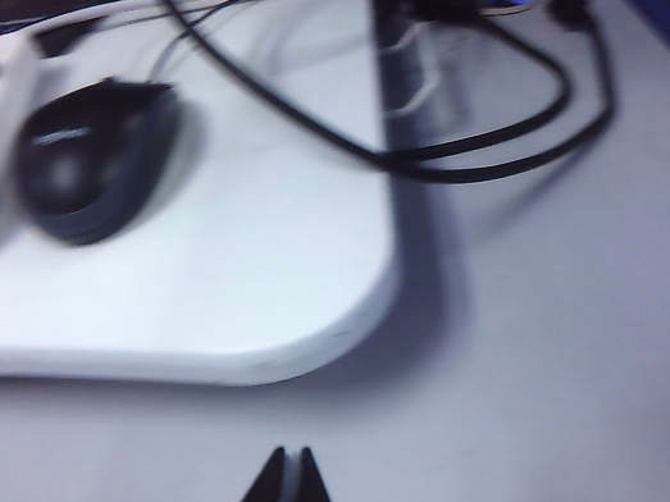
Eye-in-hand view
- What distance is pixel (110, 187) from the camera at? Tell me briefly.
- Depth: 230 mm.
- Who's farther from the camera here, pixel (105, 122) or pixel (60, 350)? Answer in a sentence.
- It's pixel (105, 122).
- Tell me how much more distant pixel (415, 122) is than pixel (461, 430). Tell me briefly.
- Looks like 153 mm.
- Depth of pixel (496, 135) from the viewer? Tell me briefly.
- Estimated at 334 mm.
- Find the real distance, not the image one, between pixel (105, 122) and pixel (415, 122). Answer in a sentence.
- My estimate is 197 mm.
